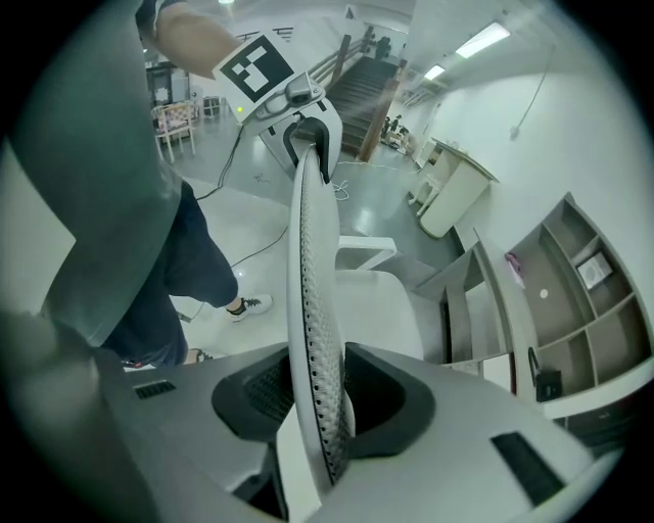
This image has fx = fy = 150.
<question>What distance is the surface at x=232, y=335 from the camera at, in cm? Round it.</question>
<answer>77 centimeters.</answer>
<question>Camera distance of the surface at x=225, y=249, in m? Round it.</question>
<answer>1.04 meters.</answer>
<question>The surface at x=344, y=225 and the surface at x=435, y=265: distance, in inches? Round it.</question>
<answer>32 inches.</answer>
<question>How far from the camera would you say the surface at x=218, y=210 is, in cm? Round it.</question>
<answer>121 centimeters.</answer>
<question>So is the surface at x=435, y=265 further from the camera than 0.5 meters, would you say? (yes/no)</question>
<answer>Yes.</answer>
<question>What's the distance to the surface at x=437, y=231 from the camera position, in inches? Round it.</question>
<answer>50 inches.</answer>
